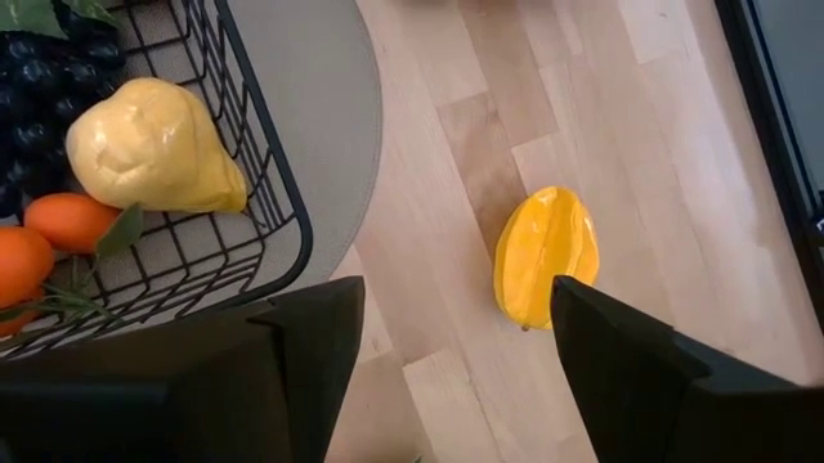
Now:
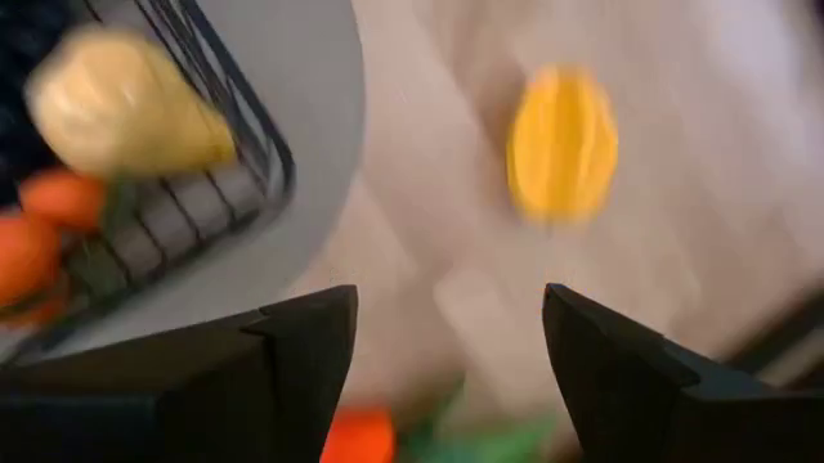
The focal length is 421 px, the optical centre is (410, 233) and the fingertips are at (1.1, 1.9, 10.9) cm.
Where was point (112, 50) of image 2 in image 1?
[159, 95]
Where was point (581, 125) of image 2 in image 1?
[571, 235]
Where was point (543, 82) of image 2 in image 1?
[541, 194]
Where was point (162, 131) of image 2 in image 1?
[184, 174]
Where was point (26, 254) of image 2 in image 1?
[14, 265]
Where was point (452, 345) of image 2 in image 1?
[413, 423]
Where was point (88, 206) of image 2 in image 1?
[88, 230]
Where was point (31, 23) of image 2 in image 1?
[89, 57]
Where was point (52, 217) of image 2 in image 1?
[49, 236]
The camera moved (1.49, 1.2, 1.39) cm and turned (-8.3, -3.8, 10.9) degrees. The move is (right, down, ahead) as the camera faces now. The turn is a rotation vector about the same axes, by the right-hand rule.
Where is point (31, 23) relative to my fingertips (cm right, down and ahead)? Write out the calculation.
Same point in image 1: (89, 57)
Lens distortion: small
With the camera's turn undone = (89, 57) rotated by (8.3, 3.8, -10.9) degrees = (80, 56)
Shift in x = 80 − 31 = 49 px
Pixels from centre = 80 − 410 = -330 px
Depth = (focal length × move right − pixels from centre × move ahead) / shift = (421 × 1.49 − (-330) × 1.39) / 49 = (627.29 − (-458.7)) / 49 = 1085.99 / 49 = 22.2 cm
Right of the camera ≈ -20.2 cm
Down from the camera ≈ -11.2 cm
From the fingertips = (right, down, depth) − fingertips = (-20.2, -11.2, 22.2) − (1.1, 1.9, 10.9) = (-21.3, -13.1, 11.3) cm
Between the fingers? no
